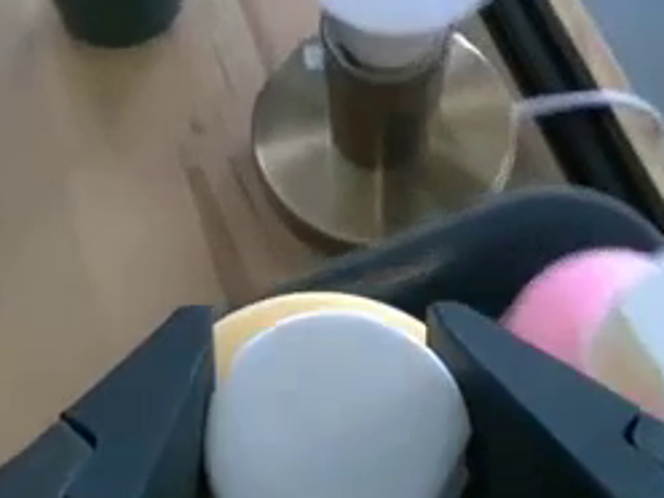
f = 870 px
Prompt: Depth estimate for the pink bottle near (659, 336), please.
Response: The z-distance from the camera to the pink bottle near (659, 336) is 14.7 centimeters.

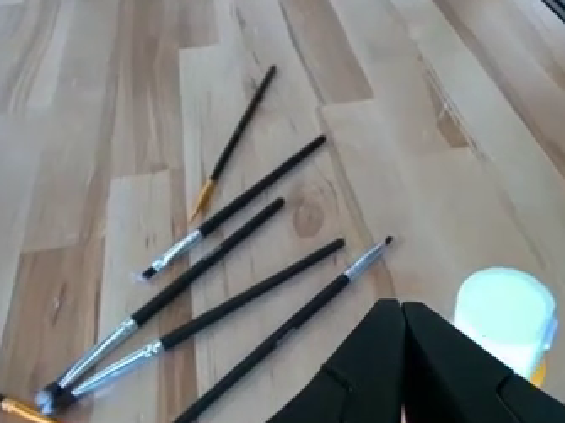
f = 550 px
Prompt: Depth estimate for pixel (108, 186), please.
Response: The z-distance from the camera to pixel (108, 186) is 33.7 centimeters.

